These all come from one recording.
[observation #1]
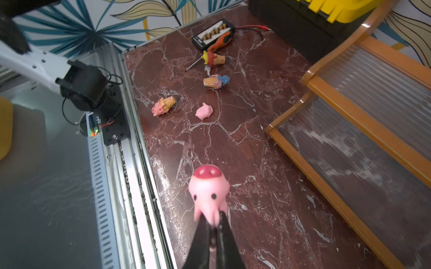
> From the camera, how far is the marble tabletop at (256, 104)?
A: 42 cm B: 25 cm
A
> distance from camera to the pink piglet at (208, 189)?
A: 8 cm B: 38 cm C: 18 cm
A
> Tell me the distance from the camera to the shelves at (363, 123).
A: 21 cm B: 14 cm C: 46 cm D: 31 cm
A
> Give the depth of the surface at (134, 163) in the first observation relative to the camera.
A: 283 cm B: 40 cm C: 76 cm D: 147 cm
B
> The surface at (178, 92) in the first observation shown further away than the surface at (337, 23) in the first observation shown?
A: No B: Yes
B
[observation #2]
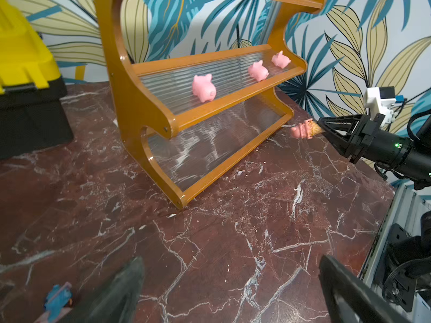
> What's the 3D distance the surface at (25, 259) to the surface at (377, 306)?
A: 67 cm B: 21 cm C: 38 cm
C
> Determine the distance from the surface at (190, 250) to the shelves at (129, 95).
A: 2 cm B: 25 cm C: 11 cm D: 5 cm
B
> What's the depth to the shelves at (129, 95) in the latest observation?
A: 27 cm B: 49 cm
A
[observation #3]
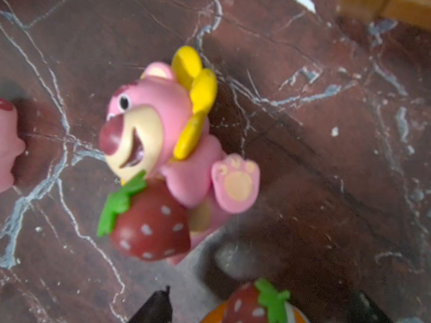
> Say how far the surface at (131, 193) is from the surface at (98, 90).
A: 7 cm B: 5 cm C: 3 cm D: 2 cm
A
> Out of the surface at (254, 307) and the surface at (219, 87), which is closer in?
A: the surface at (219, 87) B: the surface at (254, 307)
B
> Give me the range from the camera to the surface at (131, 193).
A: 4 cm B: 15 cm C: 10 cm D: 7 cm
D
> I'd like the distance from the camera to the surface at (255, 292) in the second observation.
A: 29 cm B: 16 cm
A
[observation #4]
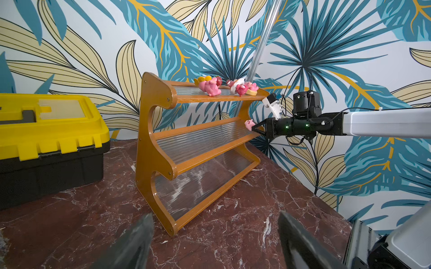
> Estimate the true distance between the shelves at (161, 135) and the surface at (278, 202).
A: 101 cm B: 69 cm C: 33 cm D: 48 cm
D
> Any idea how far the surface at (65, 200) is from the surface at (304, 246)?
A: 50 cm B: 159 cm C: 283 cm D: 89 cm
A
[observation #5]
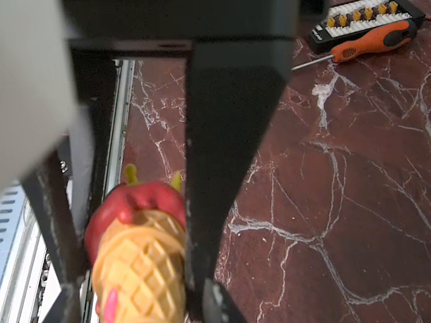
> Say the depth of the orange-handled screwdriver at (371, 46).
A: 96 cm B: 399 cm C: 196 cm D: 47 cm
D
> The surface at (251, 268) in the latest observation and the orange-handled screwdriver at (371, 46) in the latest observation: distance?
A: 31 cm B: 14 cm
A
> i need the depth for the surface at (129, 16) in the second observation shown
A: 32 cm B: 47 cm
B
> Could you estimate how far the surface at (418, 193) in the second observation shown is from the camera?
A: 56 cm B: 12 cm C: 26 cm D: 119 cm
A
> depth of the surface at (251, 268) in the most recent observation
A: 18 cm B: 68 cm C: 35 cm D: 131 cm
C
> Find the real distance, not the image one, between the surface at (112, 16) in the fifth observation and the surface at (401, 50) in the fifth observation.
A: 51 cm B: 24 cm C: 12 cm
A
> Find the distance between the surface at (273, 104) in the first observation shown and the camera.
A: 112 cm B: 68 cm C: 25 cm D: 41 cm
D
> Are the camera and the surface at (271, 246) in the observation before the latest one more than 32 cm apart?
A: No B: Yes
B
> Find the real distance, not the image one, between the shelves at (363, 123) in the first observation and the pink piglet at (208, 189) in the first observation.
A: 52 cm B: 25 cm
B
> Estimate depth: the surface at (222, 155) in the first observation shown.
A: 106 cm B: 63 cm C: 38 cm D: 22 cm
C
